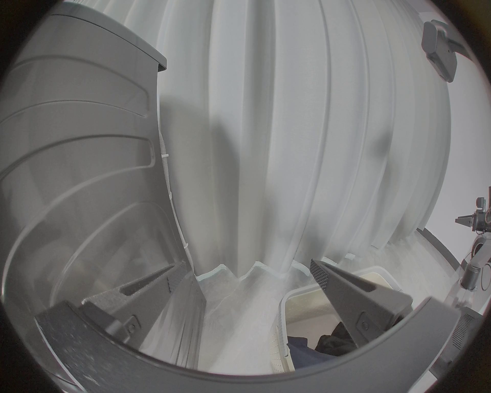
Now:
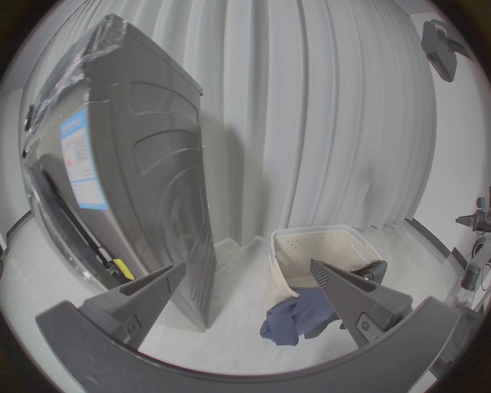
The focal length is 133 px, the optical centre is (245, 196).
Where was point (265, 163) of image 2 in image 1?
[270, 175]
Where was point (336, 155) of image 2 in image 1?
[363, 163]
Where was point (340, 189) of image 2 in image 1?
[364, 207]
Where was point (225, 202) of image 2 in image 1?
[215, 226]
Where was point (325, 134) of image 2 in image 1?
[355, 136]
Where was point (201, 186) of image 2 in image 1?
[164, 227]
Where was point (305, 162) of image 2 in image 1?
[325, 172]
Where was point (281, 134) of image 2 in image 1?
[295, 132]
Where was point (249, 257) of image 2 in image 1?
[248, 292]
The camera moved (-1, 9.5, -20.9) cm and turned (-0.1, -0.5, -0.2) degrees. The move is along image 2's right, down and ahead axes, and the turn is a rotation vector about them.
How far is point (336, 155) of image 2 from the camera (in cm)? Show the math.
Same point in image 1: (363, 163)
Lens distortion: too large to triangulate
Depth ≈ 66.0 cm
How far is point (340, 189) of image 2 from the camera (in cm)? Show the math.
Same point in image 1: (364, 207)
Lens distortion: too large to triangulate
Depth ≈ 70.4 cm
